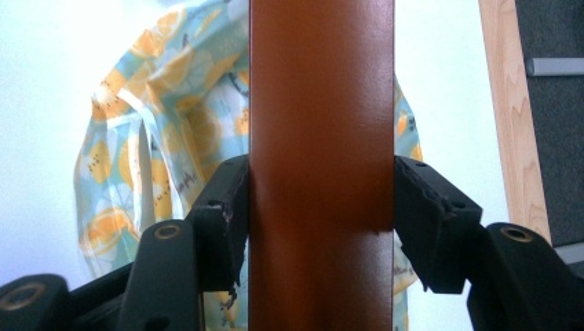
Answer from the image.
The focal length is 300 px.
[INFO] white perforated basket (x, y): no white perforated basket in this image
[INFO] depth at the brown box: 8.4cm
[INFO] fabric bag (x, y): (165, 130)
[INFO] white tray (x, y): no white tray in this image
